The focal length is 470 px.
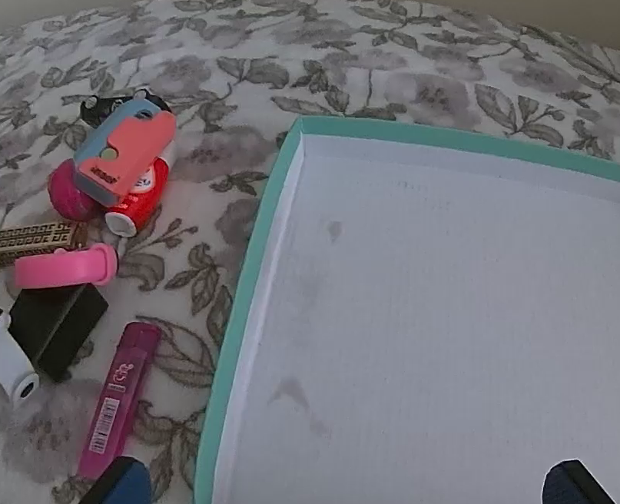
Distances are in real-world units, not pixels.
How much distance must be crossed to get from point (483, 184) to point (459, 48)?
0.193 m

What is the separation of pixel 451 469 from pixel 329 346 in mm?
80

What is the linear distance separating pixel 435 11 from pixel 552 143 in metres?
0.229

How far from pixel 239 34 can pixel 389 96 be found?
0.181 meters

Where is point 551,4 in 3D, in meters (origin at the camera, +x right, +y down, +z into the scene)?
(0.272, -0.304, 0.451)

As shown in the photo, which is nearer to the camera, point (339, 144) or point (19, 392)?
point (19, 392)

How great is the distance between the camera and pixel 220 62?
0.381 metres

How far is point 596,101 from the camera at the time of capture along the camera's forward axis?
35.0cm

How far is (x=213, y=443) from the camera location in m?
0.169

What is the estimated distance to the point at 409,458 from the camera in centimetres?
18.4

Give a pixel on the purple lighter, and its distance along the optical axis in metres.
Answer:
(116,396), 0.199 metres

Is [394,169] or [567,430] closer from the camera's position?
[567,430]

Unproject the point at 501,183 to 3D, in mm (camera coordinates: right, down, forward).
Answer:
(119, -46, 281)

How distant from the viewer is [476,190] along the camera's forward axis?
0.908 feet

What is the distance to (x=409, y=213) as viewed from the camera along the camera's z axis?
26.7 cm

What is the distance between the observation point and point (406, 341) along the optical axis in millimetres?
218

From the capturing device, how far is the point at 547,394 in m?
0.196

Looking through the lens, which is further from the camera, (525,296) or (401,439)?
(525,296)
